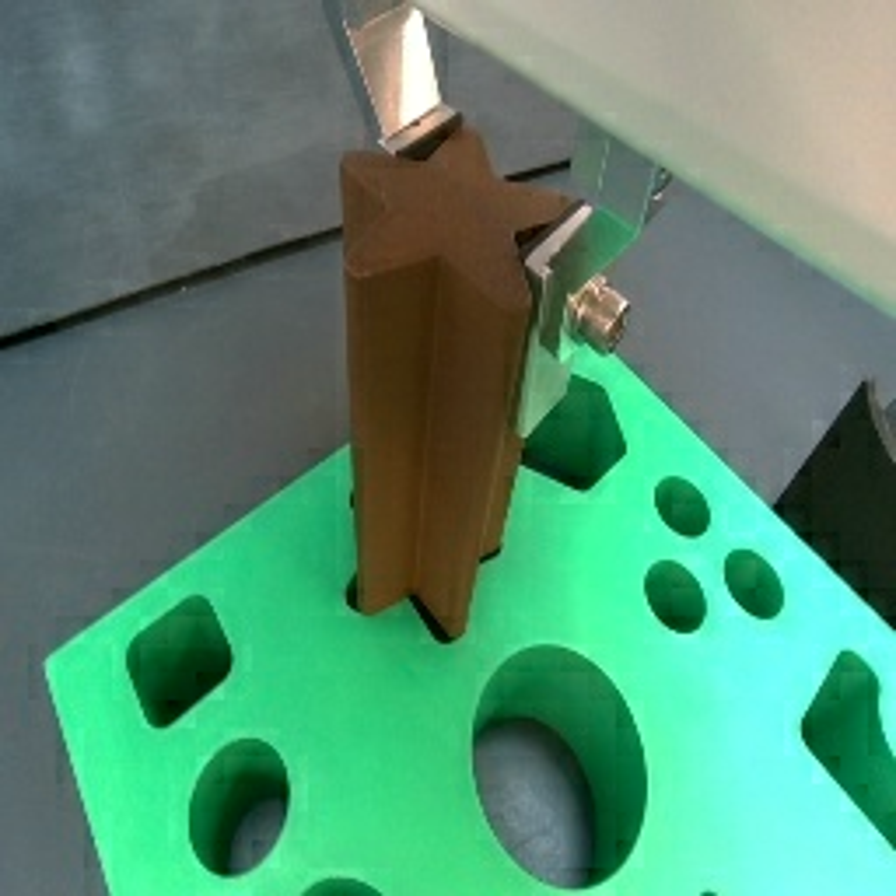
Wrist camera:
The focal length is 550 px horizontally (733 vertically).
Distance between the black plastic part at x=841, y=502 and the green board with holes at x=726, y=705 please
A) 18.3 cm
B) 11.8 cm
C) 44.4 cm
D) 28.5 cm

B

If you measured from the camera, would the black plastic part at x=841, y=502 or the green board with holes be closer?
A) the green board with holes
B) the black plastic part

A

